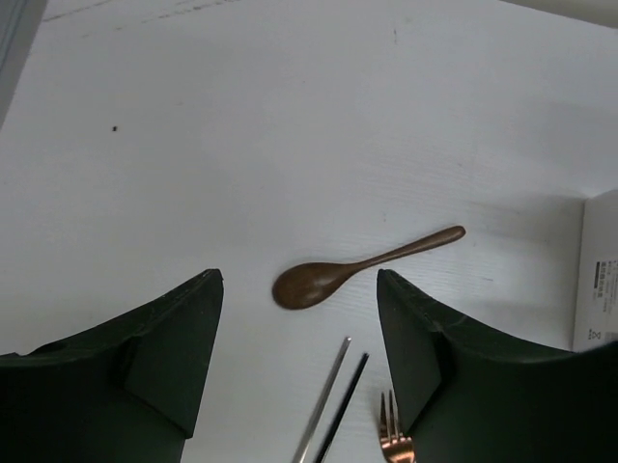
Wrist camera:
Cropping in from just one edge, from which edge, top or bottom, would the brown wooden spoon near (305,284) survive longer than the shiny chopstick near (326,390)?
bottom
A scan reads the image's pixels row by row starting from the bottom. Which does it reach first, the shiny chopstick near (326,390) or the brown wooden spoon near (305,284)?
the shiny chopstick
